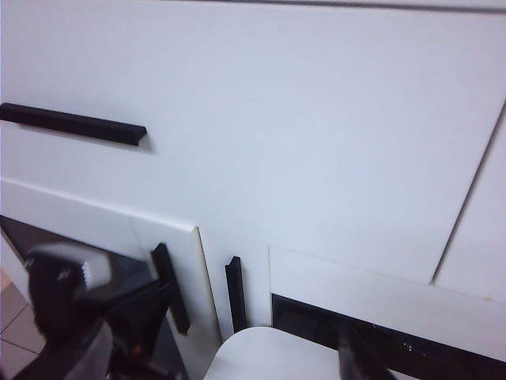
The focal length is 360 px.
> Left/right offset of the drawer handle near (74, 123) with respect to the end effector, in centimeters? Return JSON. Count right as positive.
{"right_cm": -14.0}
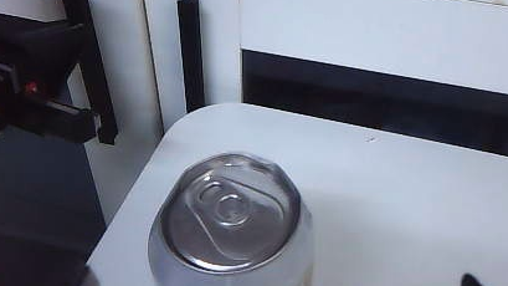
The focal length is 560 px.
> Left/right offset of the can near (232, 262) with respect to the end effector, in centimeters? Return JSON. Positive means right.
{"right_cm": -2.6}
